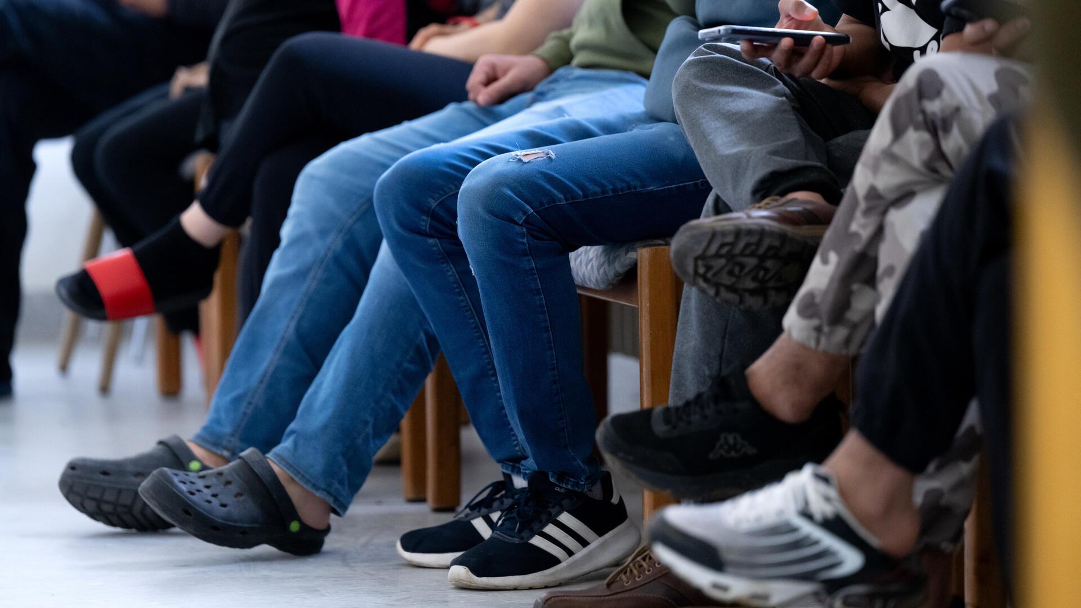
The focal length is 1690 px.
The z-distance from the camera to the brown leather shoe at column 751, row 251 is 1651 millimeters.
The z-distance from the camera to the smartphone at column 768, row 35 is 1923 millimeters.
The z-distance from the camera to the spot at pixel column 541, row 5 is 2736 millimeters.
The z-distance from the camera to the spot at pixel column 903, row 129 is 1570 millimeters.
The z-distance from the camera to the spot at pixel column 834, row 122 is 1975 millimeters.
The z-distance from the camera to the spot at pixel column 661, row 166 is 2076 millimeters.
